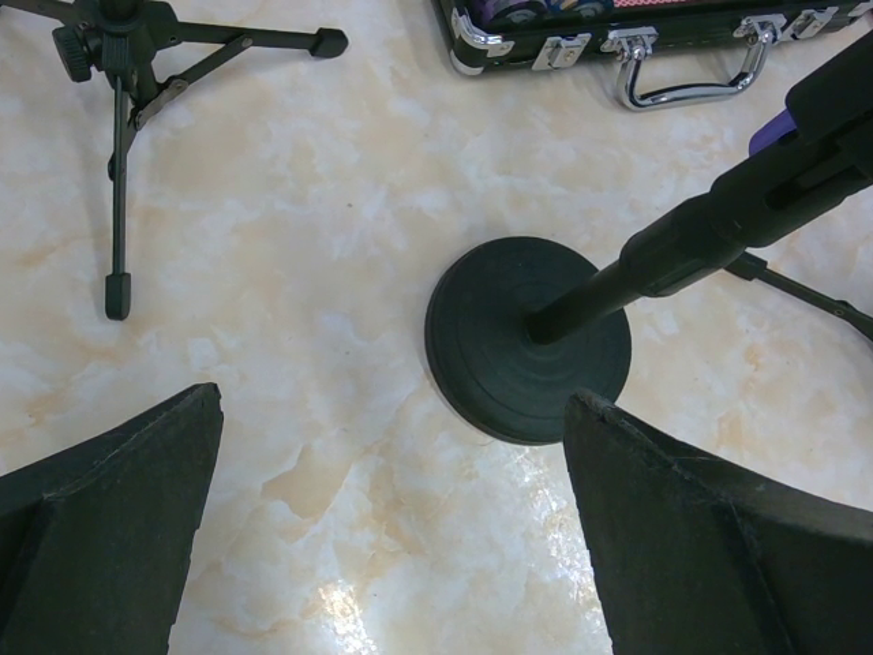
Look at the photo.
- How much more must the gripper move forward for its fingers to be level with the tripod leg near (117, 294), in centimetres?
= 10.4
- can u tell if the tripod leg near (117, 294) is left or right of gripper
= left
